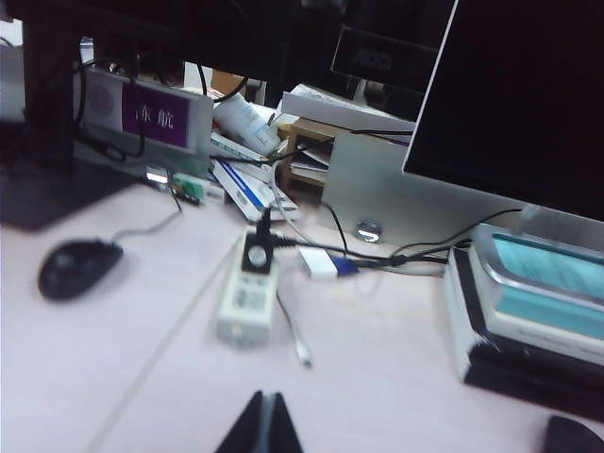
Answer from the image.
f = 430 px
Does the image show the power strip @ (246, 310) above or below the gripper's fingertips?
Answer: above
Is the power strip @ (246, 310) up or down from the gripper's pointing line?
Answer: down
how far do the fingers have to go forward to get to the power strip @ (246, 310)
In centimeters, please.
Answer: ~28.3 cm
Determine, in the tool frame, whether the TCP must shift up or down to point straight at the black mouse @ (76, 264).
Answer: down
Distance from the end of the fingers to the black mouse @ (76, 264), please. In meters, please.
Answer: ~0.440 m
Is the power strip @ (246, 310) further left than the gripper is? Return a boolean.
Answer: true
